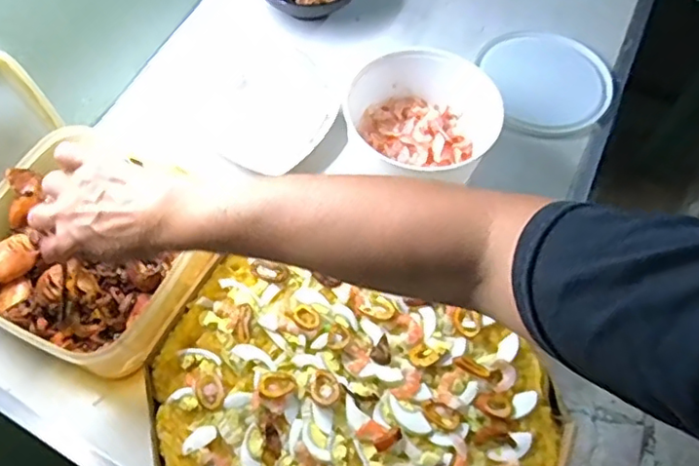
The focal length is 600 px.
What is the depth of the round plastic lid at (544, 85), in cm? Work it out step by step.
Edges: (477, 65), (608, 66)
True size: about 16.6 cm
Apparent size = sqrt((608 - 477)^2 + (66 - 65)^2) = 131 px
Distance from the camera = focal length * true size / apparent size = 600 * 16.6 / 131 = 76.0 cm
